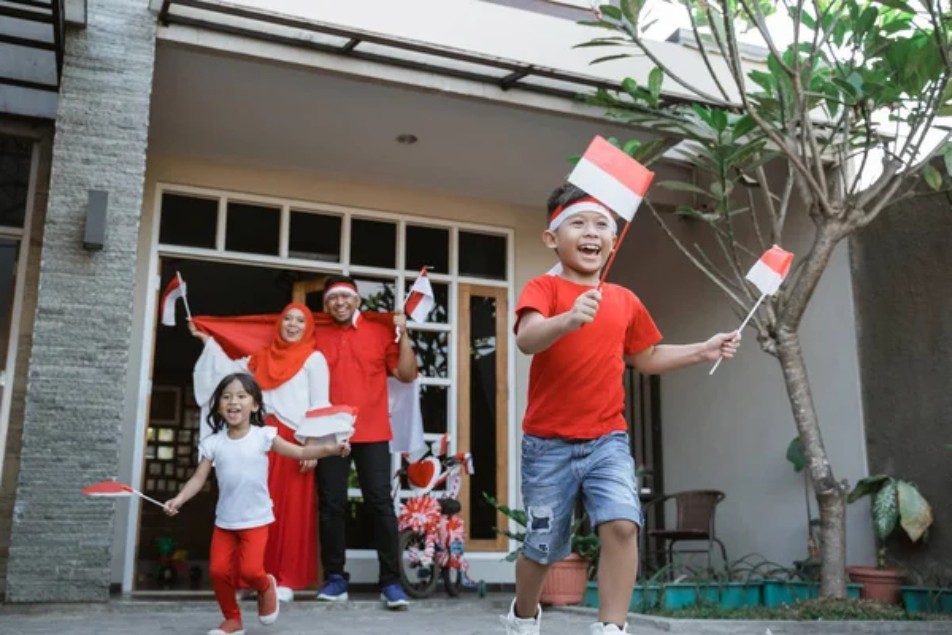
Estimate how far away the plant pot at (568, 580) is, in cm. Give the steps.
Edges: (571, 554), (570, 605)
True size: about 29.0 cm
Size in the image = sqrt((571 - 570)^2 + (605 - 554)^2) = 51 px
Focal length: about 1000 px
Distance = focal length * true size / size in the image = 1000 * 29.0 / 51 = 568.6 cm
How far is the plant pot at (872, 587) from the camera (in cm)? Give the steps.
Edges: (849, 578), (901, 578)
True size: about 31.3 cm
Size in the image = 901 - 849 = 52 px
Distance = focal length * true size / size in the image = 1000 * 31.3 / 52 = 601.9 cm
